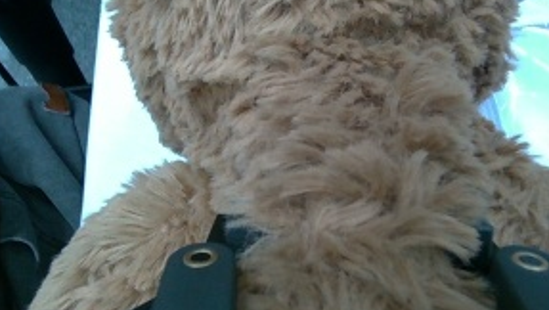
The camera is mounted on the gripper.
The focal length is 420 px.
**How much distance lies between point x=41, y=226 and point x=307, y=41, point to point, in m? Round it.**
0.31 m

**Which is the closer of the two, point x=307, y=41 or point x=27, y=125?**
Point x=307, y=41

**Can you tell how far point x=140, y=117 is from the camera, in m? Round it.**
0.23 m

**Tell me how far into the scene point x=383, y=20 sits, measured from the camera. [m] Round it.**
0.08 m

